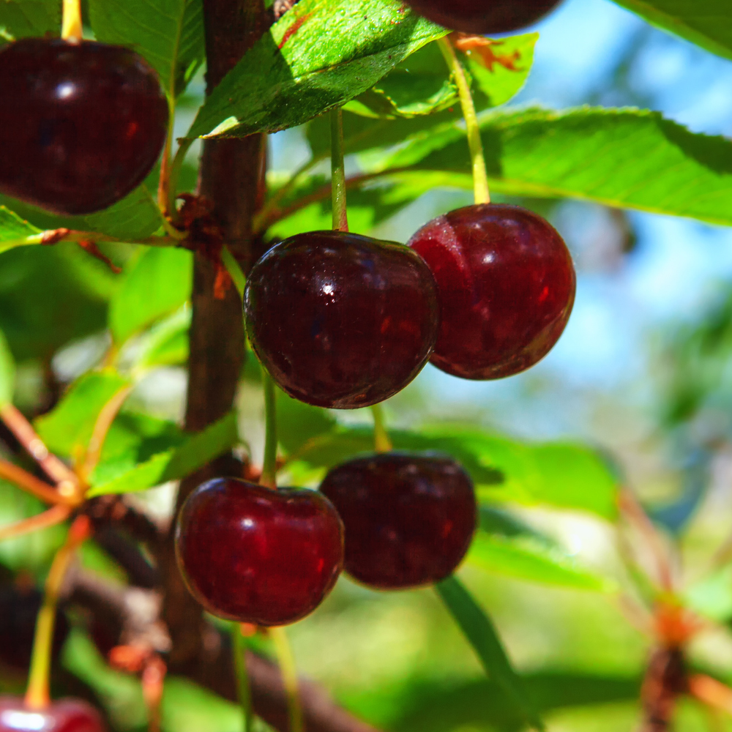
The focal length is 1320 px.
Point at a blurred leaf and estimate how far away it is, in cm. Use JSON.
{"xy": [173, 461], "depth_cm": 15.6}
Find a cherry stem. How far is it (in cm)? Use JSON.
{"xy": [49, 615], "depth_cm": 21.9}
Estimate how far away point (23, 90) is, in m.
0.118
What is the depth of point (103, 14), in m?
0.140
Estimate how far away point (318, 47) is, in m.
0.129
